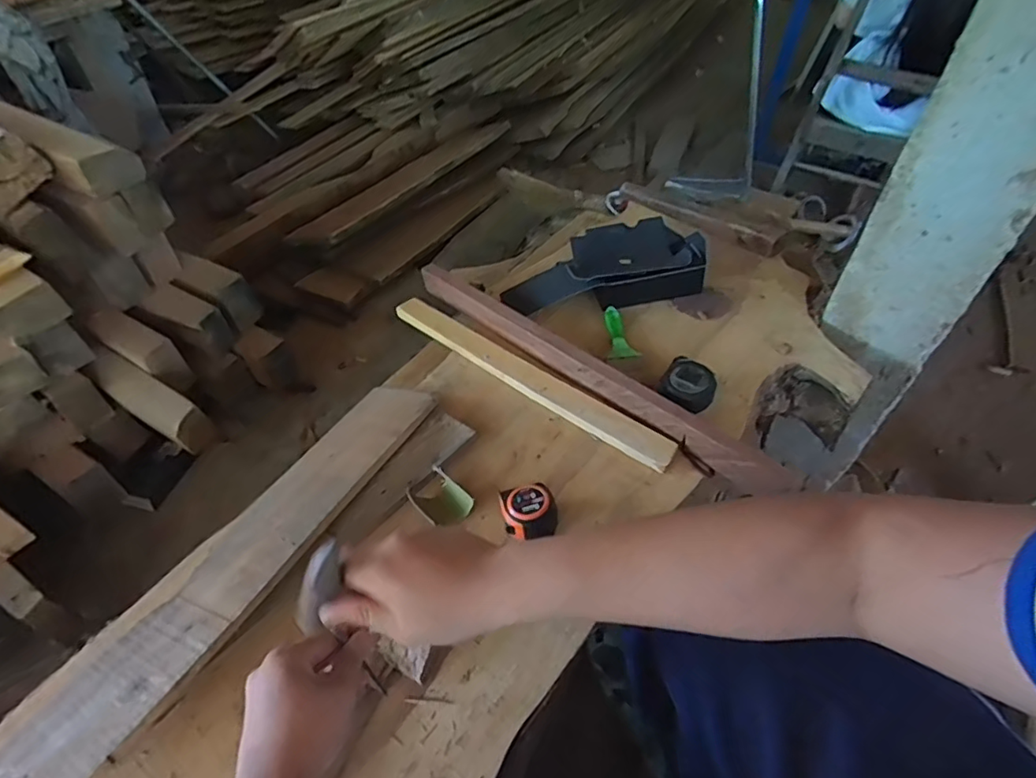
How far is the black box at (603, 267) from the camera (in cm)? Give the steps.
Edge pixels: (500, 294), (707, 259)
True size ~ 38.6 cm
Apparent size = sqrt((707 - 500)**2 + (294 - 259)**2) = 210 px
Focal length ~ 560 px
Depth = focal length * true size / apparent size = 560 * 38.6 / 210 = 102.9 cm
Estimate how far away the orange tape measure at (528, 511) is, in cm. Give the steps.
Edge pixels: (500, 511), (558, 511)
True size ~ 7.0 cm
Apparent size = 558 - 500 = 58 px
Depth = focal length * true size / apparent size = 560 * 7.0 / 58 = 67.6 cm
